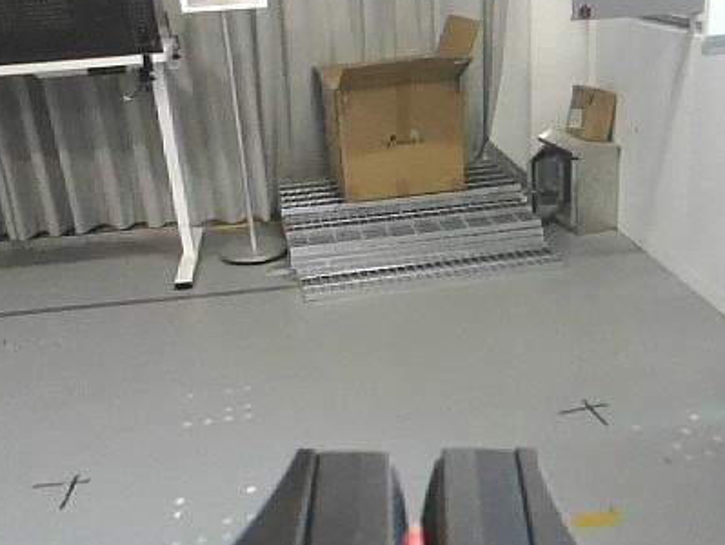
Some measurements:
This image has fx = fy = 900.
In camera coordinates, pixel <484, 208> has a depth of three hundred thirty-nine centimetres.
Seen from the camera, of pixel <37, 531> and pixel <431, 206> the further one is pixel <431, 206>.
Of pixel <49, 115> and pixel <91, 531>, the more remote from the camera is pixel <49, 115>.
